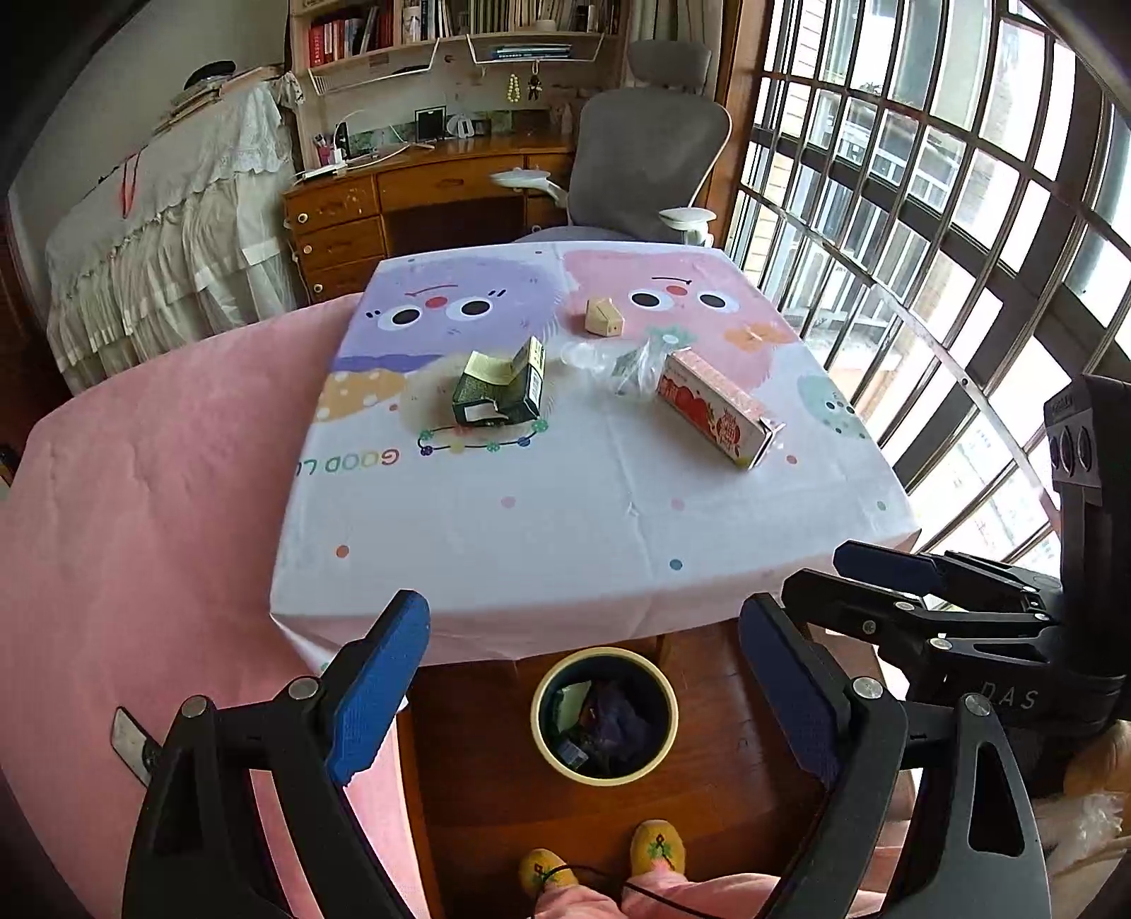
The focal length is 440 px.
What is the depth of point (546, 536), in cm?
37.6
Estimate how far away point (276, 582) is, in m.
0.334
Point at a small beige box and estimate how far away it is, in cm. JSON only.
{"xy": [604, 317], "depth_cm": 54.6}
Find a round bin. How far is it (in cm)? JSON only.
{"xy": [604, 713], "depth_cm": 74.8}
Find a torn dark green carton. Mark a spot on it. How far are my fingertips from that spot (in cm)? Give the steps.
Where the fingertips would meet: pixel (573, 597), depth ≈ 13.1 cm
Torn dark green carton: pixel (502, 387), depth ≈ 45.5 cm
Ahead = object depth − fingertip depth = 45.5 − 13.1 = 32.4 cm
Right of the fingertips ≈ -7.6 cm
Down from the fingertips ≈ -13.9 cm
Total distance = √(ahead² + right² + down²) = √(32.4² + (-7.6)² + (-13.9)²) = 36.1 cm
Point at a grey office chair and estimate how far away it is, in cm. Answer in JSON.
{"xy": [643, 162], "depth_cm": 103.8}
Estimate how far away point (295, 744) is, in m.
0.060
